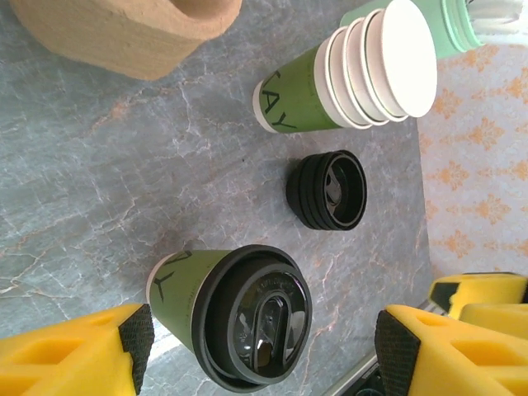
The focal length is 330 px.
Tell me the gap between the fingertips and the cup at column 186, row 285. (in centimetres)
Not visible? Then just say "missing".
Something like 12.3 centimeters.
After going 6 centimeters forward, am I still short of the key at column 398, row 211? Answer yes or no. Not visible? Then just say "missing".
missing
